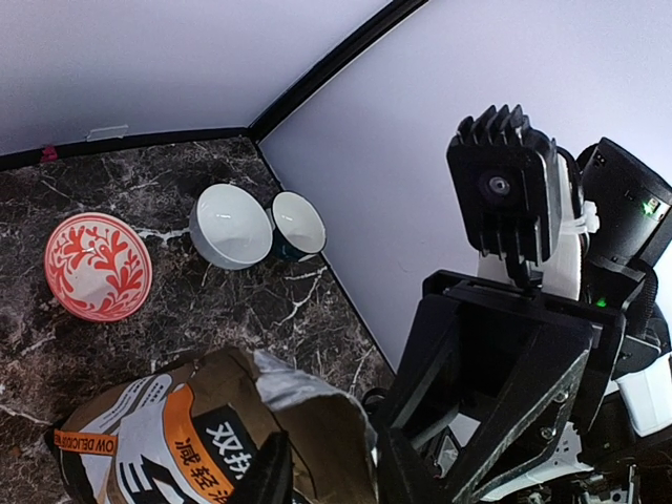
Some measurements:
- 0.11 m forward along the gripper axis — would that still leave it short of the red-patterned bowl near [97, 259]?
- yes
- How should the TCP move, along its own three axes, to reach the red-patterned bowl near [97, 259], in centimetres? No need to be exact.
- Move the gripper 25 cm left, 6 cm down and 24 cm forward.
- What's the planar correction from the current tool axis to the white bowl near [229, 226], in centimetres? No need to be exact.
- To center the white bowl near [229, 226] on the tool axis, the gripper moves 14 cm left and 8 cm down.
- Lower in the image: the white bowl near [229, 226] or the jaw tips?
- The jaw tips are lower in the image.
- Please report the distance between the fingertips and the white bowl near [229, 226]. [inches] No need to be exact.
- I estimate 17 in.
